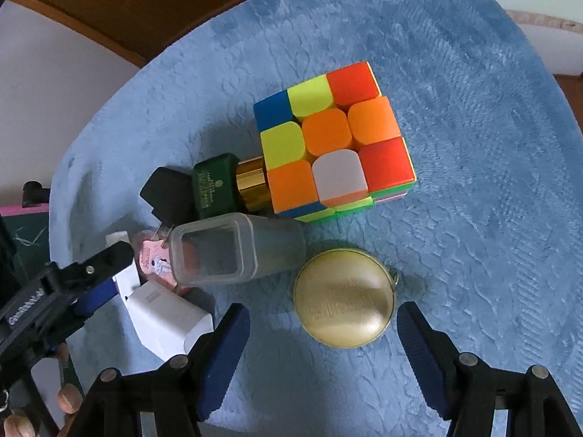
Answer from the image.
Determine whether the gold cap located at column 345, row 299 is narrower than 4 inches. Return a boolean.
Answer: True
When you look at this picture and think about how far things are from the camera, which would you say is nearer, the colourful puzzle cube located at column 336, row 155 or the gold cap located at column 345, row 299?
Answer: colourful puzzle cube
